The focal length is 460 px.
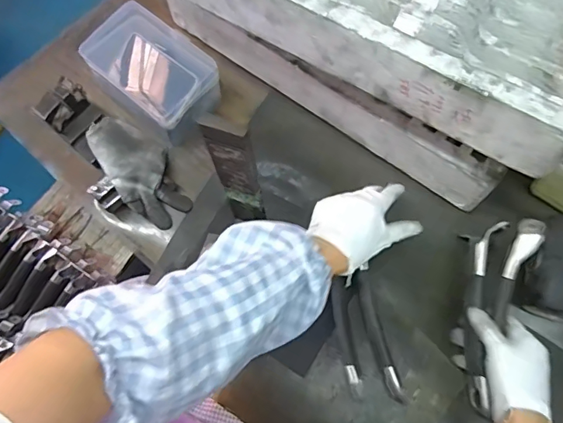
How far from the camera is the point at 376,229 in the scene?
50.1 cm

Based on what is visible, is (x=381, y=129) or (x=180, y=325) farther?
(x=381, y=129)

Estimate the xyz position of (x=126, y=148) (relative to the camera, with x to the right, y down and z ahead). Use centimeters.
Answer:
(-20.6, -8.3, 60.7)

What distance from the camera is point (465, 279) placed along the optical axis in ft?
1.908

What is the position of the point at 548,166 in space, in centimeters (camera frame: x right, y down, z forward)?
(25.0, -4.2, 42.8)

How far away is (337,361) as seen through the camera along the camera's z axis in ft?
1.804

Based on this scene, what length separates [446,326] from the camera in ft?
1.860

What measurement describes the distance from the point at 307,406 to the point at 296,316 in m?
0.143

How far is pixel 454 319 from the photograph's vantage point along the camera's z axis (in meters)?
0.570

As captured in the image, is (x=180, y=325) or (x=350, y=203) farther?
(x=350, y=203)

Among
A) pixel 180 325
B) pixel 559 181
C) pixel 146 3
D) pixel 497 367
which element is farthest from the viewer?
pixel 146 3

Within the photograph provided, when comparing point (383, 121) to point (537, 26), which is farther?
point (383, 121)

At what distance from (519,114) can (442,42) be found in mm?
103

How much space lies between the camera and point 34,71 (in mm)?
721

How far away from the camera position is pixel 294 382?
1.799ft

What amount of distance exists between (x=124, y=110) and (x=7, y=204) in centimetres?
35.8

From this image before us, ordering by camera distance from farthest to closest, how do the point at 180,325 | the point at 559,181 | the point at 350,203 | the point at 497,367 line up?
the point at 559,181 > the point at 350,203 > the point at 497,367 > the point at 180,325

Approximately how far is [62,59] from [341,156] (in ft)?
1.543

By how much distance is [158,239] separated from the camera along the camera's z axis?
61.7 cm

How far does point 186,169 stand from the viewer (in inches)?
25.98

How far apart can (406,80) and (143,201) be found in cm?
36.3

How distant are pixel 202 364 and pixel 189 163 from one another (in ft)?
1.177

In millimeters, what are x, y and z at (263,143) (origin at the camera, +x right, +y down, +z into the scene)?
(-26, -98, 658)
